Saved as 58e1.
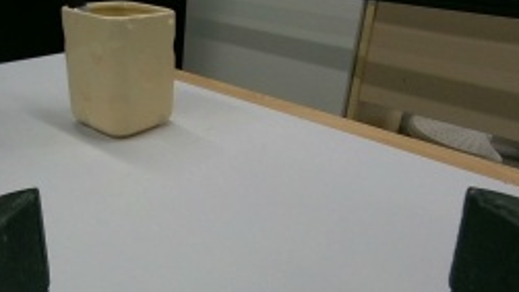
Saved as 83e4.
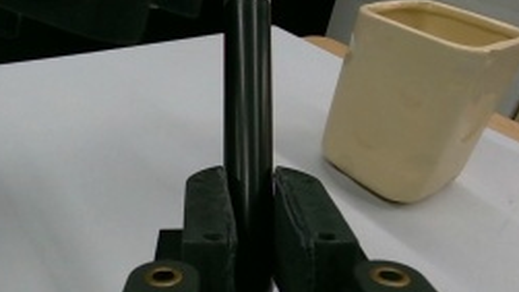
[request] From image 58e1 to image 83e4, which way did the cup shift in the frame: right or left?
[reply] right
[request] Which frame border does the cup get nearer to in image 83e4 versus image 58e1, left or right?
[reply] right
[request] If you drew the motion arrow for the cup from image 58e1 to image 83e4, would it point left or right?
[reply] right
